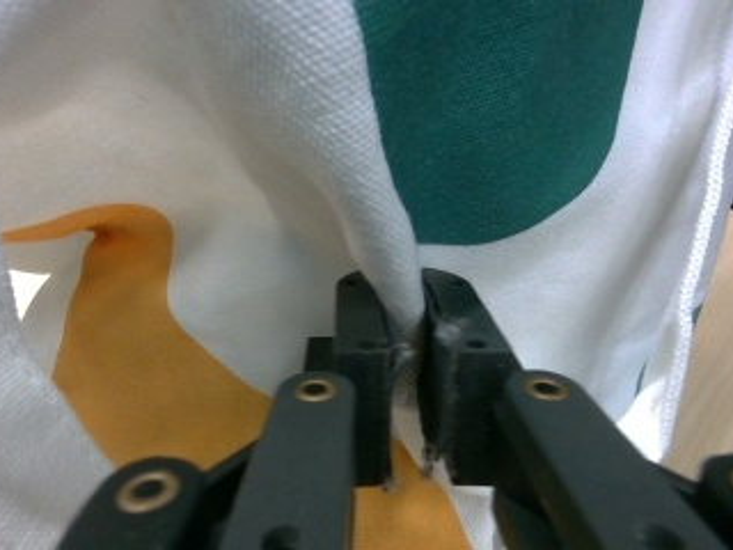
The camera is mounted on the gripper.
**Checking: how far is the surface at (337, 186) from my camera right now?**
about 8.4 cm

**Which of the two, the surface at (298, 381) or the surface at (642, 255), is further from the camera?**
the surface at (642, 255)

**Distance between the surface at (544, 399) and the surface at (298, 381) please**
about 3.5 cm

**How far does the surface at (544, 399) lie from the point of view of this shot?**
about 6.9 cm

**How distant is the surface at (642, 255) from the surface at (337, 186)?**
about 12.8 cm

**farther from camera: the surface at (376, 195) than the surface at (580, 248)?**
no

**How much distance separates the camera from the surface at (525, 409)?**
about 6.7 cm

